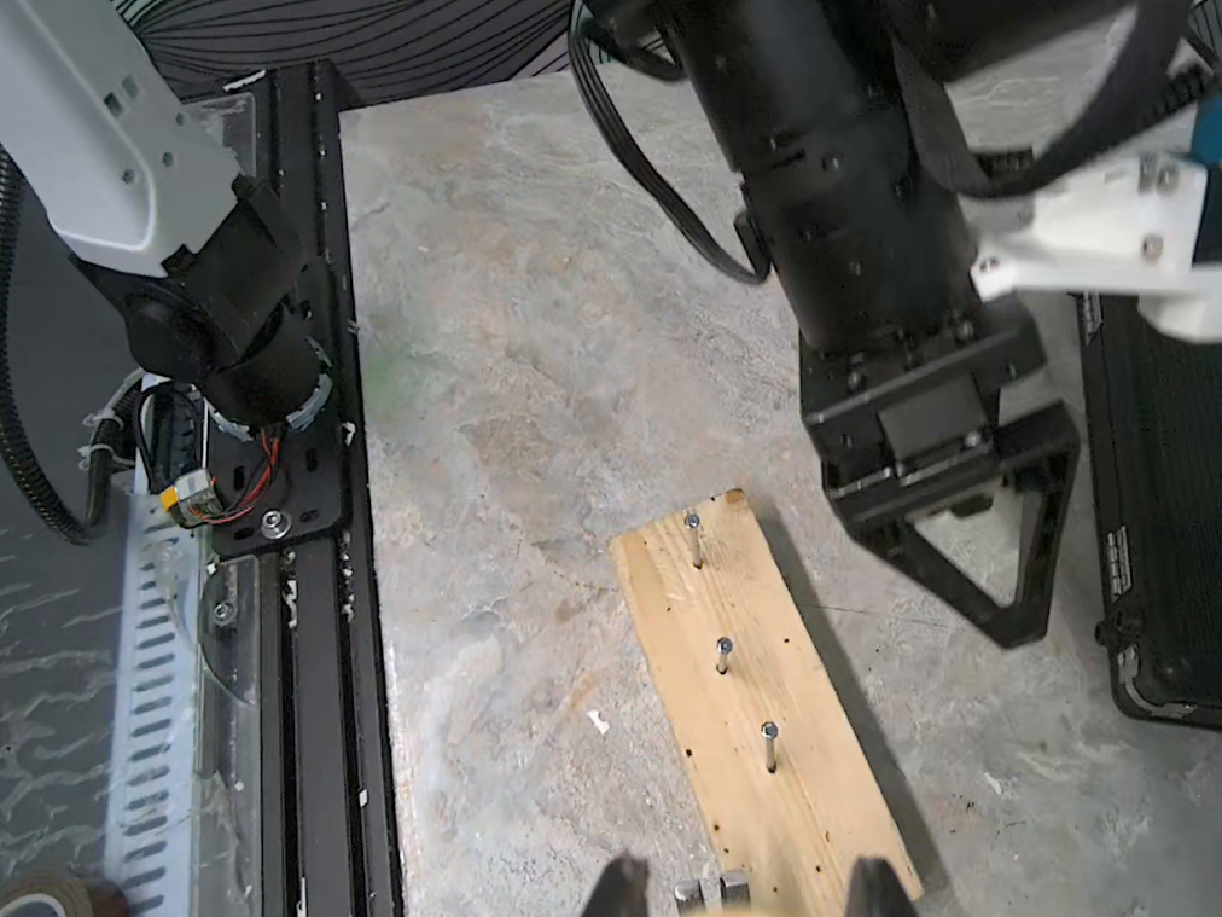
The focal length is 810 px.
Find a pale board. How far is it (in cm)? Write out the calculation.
Pixel: (798, 822)
Edge pixels: (682, 755), (833, 688)
Size in the image = √((833 - 682)² + (755 - 688)²) = 165 px
True size ≈ 7.8 cm
Depth = focal length × true size / size in the image = 810 × 7.8 / 165 = 38.3 cm
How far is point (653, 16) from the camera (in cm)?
20.0
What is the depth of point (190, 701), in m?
0.416
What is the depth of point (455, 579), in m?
0.456
